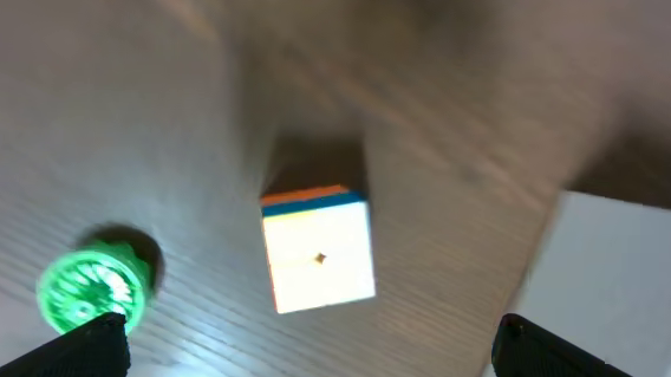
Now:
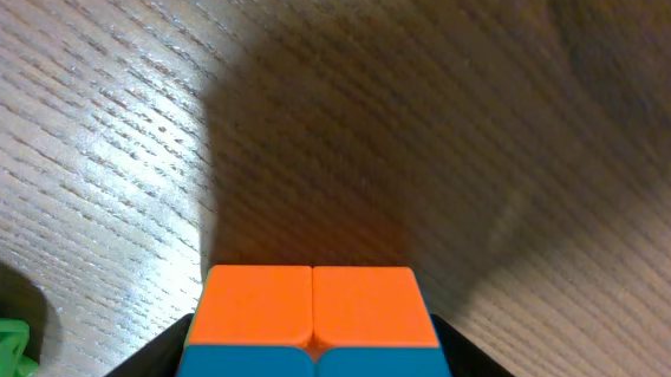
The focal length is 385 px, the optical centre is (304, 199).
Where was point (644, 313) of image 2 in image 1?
[424, 206]
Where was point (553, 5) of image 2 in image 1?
[330, 95]
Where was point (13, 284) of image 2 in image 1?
[144, 243]
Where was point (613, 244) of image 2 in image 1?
[392, 174]
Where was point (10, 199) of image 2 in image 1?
[148, 198]
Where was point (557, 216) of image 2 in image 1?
[365, 166]
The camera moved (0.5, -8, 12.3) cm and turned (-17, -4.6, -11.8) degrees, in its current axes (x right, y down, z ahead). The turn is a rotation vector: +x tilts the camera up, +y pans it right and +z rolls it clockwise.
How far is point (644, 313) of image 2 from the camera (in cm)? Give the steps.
Same point in image 1: (424, 206)
Lens distortion: small
Corrected for the turn = (424, 206) rotated by (17, 4.6, 11.8) degrees = (471, 118)
Disparity in y = 118 − 313 = -195 px
Pixels from centre = 118 − 199 = -81 px
Depth = (focal length × move down − pixels from centre × move ahead) / disparity = (385 × (-8) − (-81) × 12.3) / (-195) = (-3080 − (-996.3)) / (-195) = -2083.7 / (-195) = 10.7 cm
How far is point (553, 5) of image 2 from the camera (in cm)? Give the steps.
Same point in image 1: (330, 95)
Lens distortion: small
Corrected for the turn = (330, 95) rotated by (17, 4.6, 11.8) degrees = (404, -31)
Disparity in x = 404 − 553 = -149 px
Pixels from centre = 404 − 304 = 100 px
Depth = (focal length × move right − pixels from centre × move ahead) / disparity = (385 × 0.5 − 100 × 12.3) / (-149) = (192.5 − 1230) / (-149) = -1037.5 / (-149) = 7.0 cm
